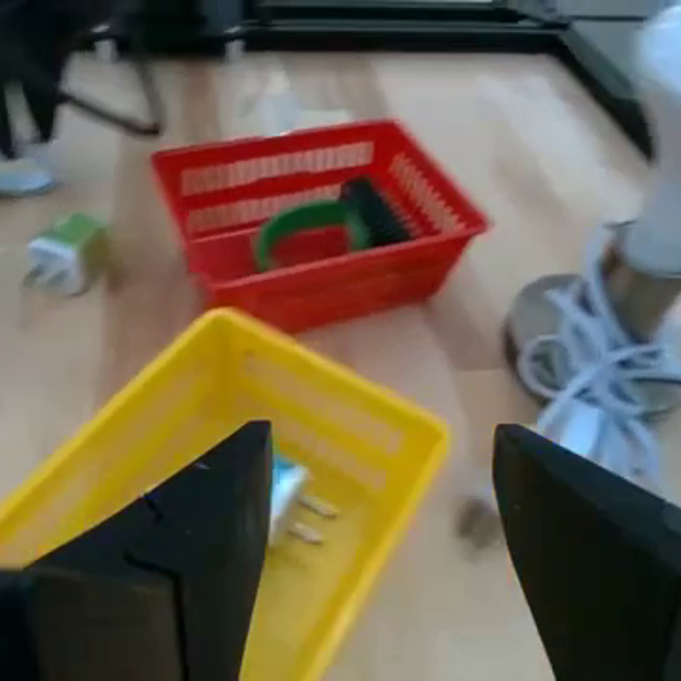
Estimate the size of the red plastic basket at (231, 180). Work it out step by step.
Real span ~ 16.7 cm
Edges: (184, 246), (473, 206)
Span in the image = sqrt((473 - 184)**2 + (246 - 206)**2) = 292 px
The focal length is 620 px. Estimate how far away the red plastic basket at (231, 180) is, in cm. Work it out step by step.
Distance = focal length * real span / span in the image = 620 * 16.7 / 292 = 35.5 cm
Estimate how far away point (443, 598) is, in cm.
24.5
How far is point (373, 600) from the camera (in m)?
0.243
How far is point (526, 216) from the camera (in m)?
0.421
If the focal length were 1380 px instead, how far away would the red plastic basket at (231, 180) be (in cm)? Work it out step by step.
Distance = focal length * real span / span in the image = 1380 * 16.7 / 292 = 78.9 cm
